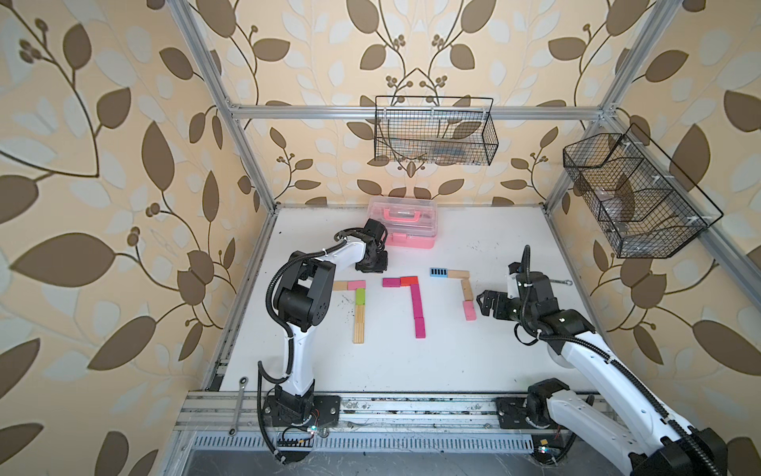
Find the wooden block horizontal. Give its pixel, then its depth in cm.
(463, 274), 101.5 cm
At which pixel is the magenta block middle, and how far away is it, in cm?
(416, 295), 97.1 cm
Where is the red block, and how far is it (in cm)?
(404, 281), 99.1 cm
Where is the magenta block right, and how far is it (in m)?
(417, 309), 0.929 m
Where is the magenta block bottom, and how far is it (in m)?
(420, 330), 0.890 m
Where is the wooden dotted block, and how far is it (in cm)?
(468, 289), 98.1 cm
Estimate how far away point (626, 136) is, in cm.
81.9
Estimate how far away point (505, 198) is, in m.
1.241
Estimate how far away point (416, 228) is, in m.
1.019
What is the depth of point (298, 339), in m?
0.580
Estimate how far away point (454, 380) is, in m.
0.813
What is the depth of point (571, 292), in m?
0.985
